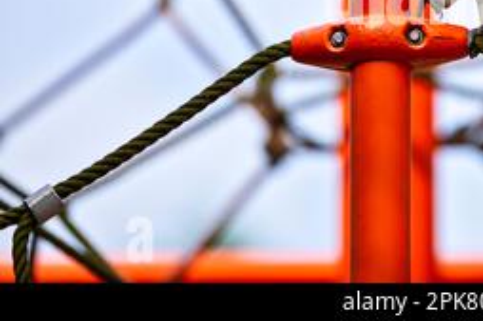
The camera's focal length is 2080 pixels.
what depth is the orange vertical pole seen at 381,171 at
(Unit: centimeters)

It's about 205.5 cm away.

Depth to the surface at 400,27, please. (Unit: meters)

The depth is 2.066 m.

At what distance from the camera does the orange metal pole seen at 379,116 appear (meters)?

Estimated at 2.065 m.

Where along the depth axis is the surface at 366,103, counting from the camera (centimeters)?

Maybe 206.9 cm.

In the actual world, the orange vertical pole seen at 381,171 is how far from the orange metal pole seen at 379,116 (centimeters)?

Around 5.5 cm.

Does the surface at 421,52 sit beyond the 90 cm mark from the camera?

Yes.

